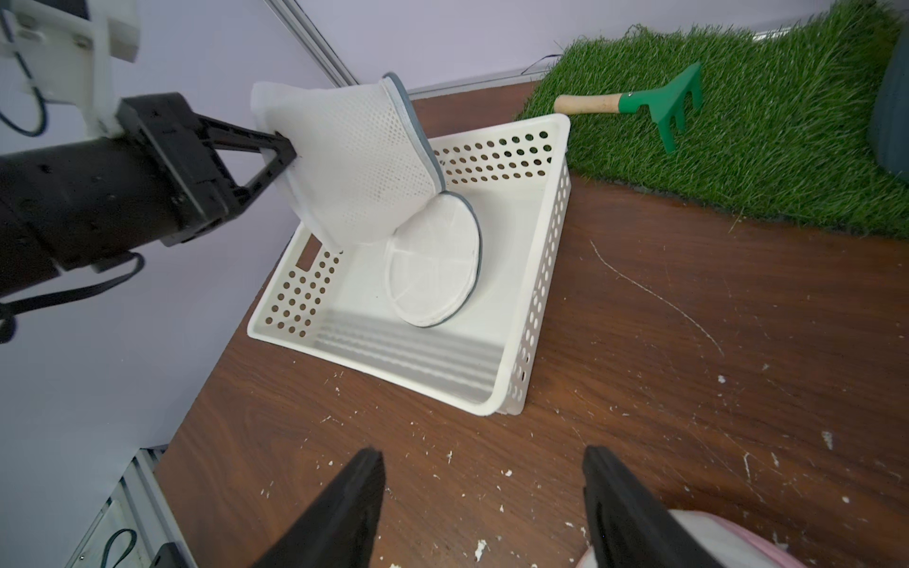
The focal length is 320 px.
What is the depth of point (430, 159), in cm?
32.1
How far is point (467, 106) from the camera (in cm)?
54.4
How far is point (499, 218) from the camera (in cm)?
38.6
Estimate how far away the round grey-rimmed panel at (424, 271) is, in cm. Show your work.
True span ≈ 13.8 cm
Edges: (389, 302), (477, 225)
Span in pixels = √((477 - 389)² + (302 - 225)²) = 117 px
Distance = focal length × true span / span in pixels = 320 × 13.8 / 117 = 37.7 cm
